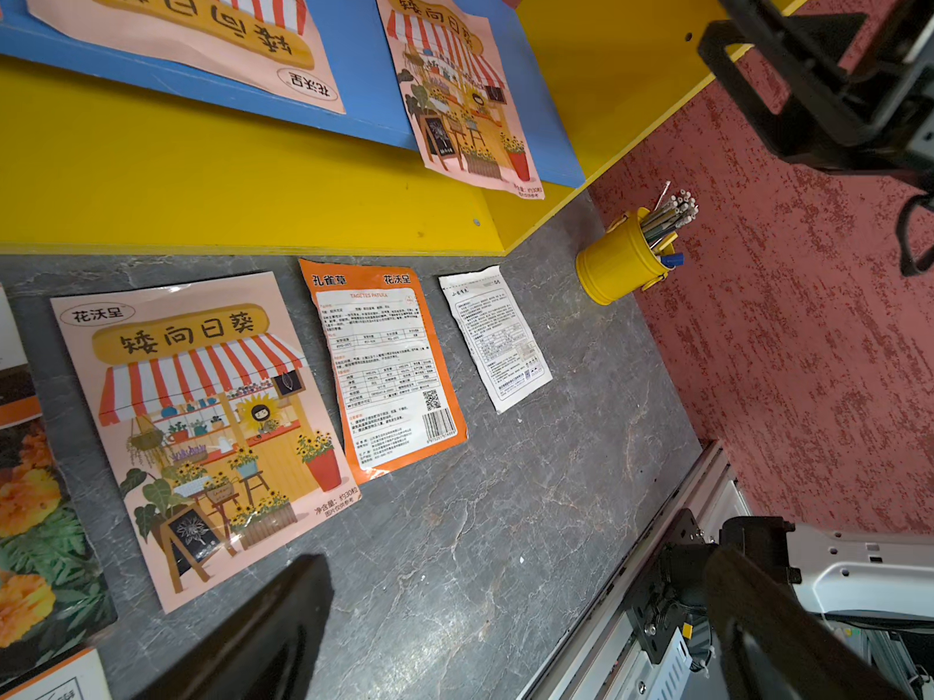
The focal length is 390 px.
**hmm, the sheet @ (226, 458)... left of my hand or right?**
That's left.

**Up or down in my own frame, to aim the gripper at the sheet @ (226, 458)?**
You'd move down.

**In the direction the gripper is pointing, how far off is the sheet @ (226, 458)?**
The sheet @ (226, 458) is 12.9 cm ahead.

